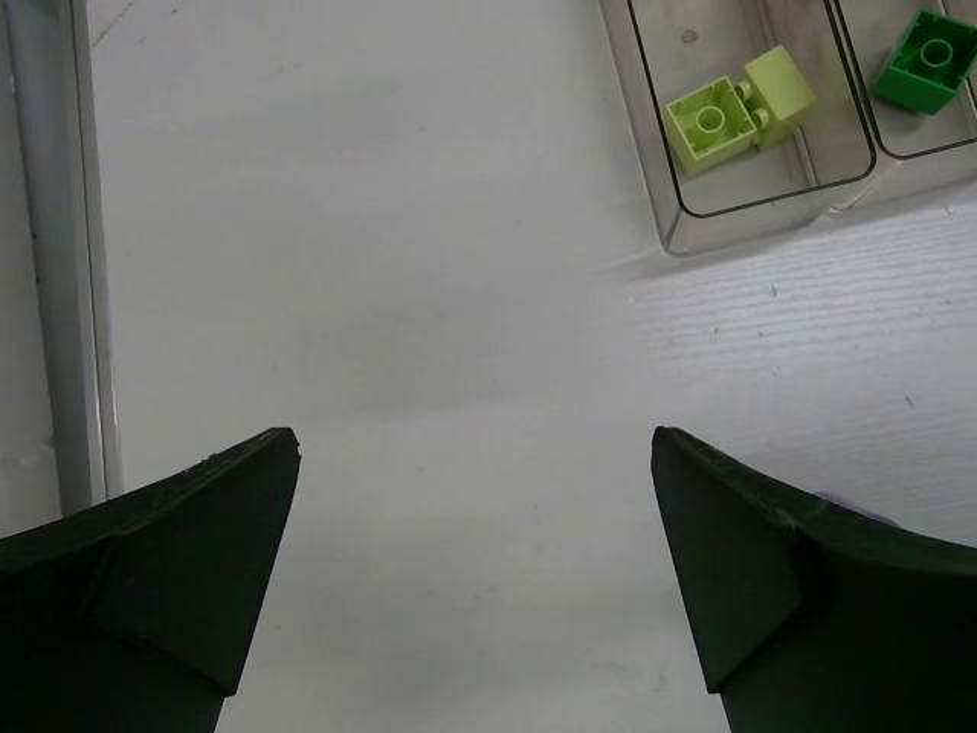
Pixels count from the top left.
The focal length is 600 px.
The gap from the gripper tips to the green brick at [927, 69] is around 0.280 m.
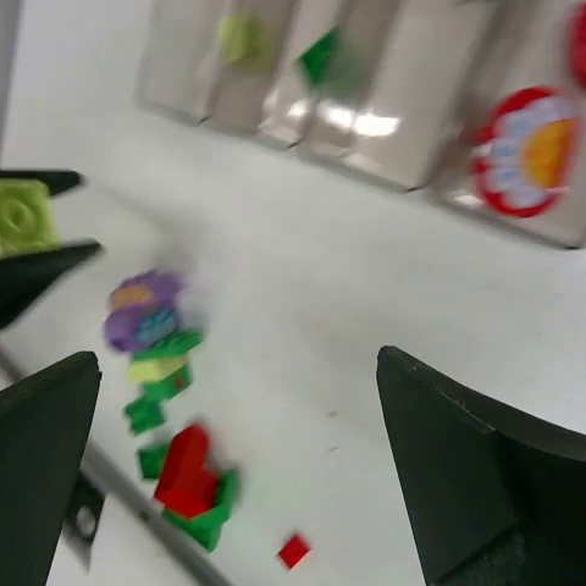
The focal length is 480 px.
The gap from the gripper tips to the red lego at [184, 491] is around 0.278 m.
